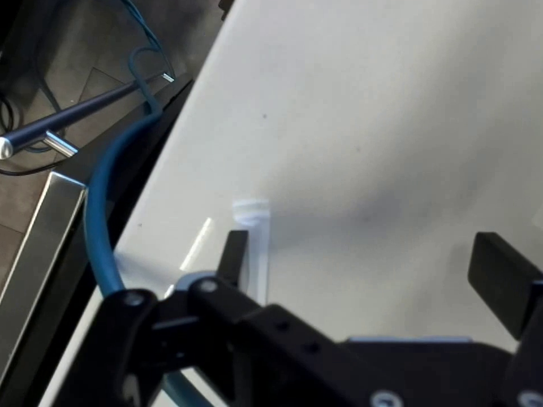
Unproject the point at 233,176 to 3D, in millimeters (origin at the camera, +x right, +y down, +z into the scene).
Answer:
(-15, -10, 162)

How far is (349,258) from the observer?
0.183 m

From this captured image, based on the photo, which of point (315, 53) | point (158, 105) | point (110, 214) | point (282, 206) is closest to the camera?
point (315, 53)

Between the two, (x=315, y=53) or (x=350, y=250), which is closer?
(x=315, y=53)

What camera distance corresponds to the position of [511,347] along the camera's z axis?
0.210 meters

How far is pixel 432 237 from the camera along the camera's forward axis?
0.183 metres

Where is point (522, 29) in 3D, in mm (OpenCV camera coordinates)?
(94, -65, 154)

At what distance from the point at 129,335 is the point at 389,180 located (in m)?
0.118

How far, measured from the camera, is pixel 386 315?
0.646 feet

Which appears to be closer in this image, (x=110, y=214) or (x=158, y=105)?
(x=110, y=214)

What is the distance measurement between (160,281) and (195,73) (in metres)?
0.835

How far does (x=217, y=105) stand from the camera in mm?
152

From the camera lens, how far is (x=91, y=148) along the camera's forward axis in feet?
0.826

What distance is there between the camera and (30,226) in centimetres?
21.7

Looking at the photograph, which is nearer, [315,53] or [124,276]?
[315,53]

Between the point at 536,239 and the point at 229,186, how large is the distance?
0.469 ft

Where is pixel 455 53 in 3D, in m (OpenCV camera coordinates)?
(0.069, -0.056, 0.154)

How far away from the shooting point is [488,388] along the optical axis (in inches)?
3.19

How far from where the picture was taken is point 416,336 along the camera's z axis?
0.203 meters

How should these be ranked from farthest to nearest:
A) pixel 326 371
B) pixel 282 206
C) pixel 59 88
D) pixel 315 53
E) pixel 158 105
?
pixel 59 88 → pixel 158 105 → pixel 282 206 → pixel 315 53 → pixel 326 371

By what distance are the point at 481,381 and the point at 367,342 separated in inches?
0.94

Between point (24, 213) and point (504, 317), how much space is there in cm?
114.0

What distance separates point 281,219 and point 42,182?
101.6 cm
